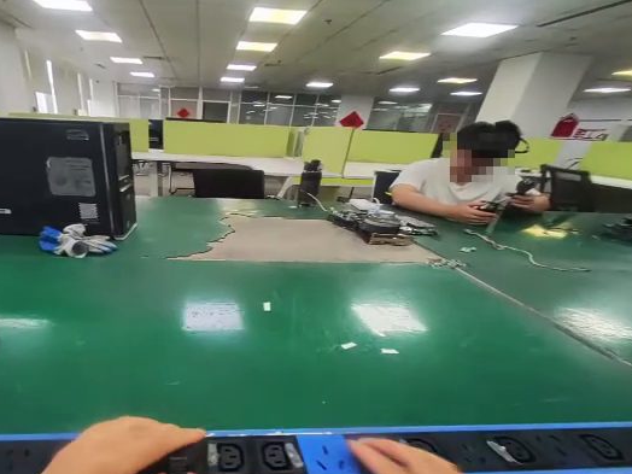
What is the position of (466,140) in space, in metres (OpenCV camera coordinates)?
(0.578, -0.509, 1.829)

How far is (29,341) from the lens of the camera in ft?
1.371

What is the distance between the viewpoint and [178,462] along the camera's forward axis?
231mm

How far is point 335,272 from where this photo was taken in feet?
2.820

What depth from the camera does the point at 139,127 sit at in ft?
11.721

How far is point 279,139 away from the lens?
14.014ft

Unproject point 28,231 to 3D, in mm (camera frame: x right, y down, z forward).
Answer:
(-753, -26, 860)

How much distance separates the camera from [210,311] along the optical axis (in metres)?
0.584

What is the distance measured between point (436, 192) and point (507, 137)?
35.7cm

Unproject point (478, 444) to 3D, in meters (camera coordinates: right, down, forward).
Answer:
(0.142, 0.249, 0.364)

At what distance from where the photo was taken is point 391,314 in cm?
69.3

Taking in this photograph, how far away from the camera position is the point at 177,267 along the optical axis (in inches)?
29.97

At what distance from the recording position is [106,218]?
88.4 cm
